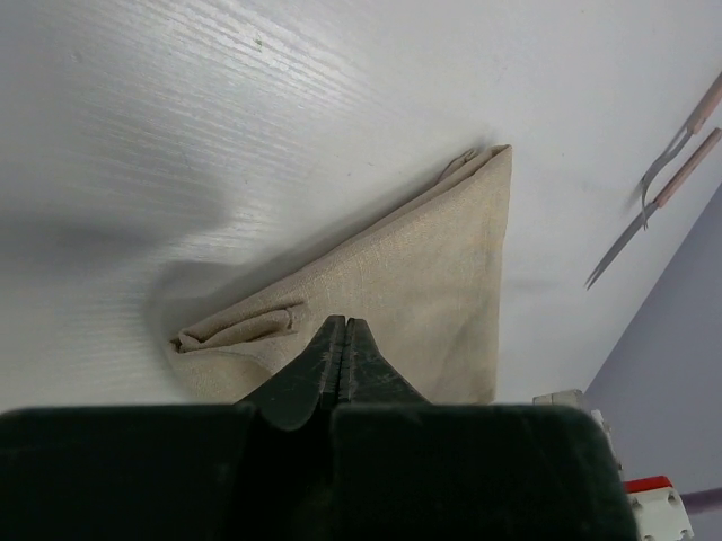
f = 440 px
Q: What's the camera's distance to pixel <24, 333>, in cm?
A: 13.4 centimetres
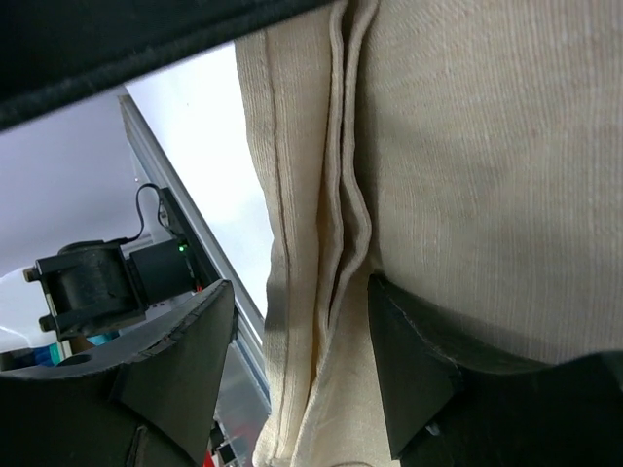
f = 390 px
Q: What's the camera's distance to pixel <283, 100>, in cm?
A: 10.6 centimetres
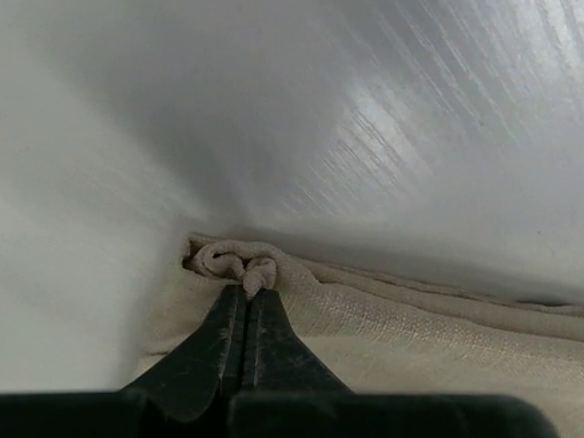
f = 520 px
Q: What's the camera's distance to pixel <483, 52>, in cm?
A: 10.8 centimetres
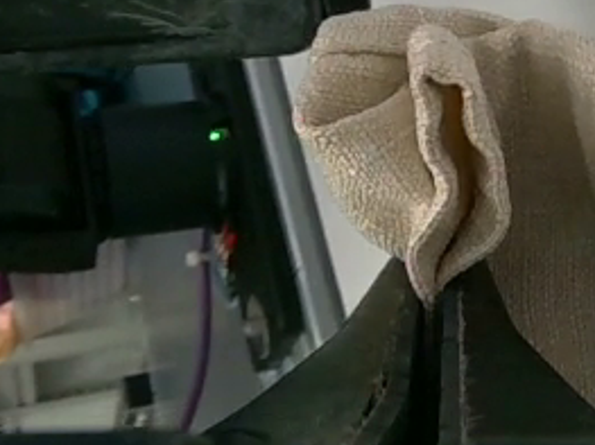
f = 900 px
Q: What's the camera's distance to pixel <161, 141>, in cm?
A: 41.1 centimetres
